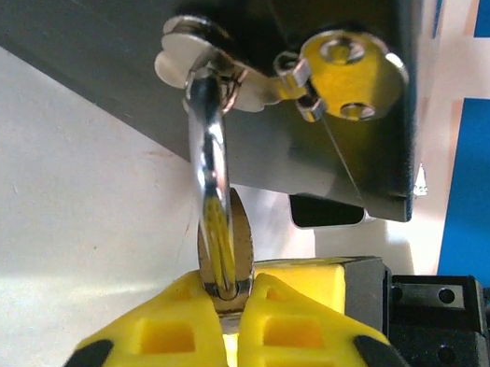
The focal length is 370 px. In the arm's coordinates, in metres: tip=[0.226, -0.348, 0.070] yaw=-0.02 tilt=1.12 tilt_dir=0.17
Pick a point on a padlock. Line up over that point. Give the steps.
Padlock: pixel (243, 242)
Going straight down, the gripper lands at: (92, 251)
Error right in the image ≈ 0.000 m
Error up in the image ≈ 0.016 m
Image right, in the arm's axes = (cos(yaw), sin(yaw)) = (cos(-0.02), sin(-0.02)) = (1.000, -0.020)
Image up, in the arm's axes = (-sin(yaw), cos(yaw)) = (0.020, 1.000)
Move = error right × image right + error up × image up = 0.000 × (1.000, -0.020) + 0.016 × (0.020, 1.000) = (0.000, 0.016) m
New position = tip + move = (0.226, -0.348) + (0.000, 0.016) = (0.226, -0.332) m
Distance to move = √(0.000² + 0.016²) = 0.016 m
Lined up before moving (within 0.02 m)? 0.016 < 0.02, so yes
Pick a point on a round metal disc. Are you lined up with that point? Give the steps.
Round metal disc: pixel (350, 74)
Going straight down, the gripper lands at: (92, 251)
Error right in the image ≈ -0.015 m (measured in the arm's xy plane; from this camera angle, the point appears right of the landing spot)
Error up in the image ≈ 0.057 m
Image right, in the arm's axes = (cos(yaw), sin(yaw)) = (cos(-0.02), sin(-0.02)) = (1.000, -0.020)
Image up, in the arm's axes = (-sin(yaw), cos(yaw)) = (0.020, 1.000)
Move = error right × image right + error up × image up = -0.015 × (1.000, -0.020) + 0.057 × (0.020, 1.000) = (-0.014, 0.057) m
New position = tip + move = (0.226, -0.348) + (-0.014, 0.057) = (0.212, -0.291) m
Distance to move = √((-0.014)² + 0.057²) = 0.059 m
Lined up (within 0.02 m)? 0.059 ≥ 0.02, so no
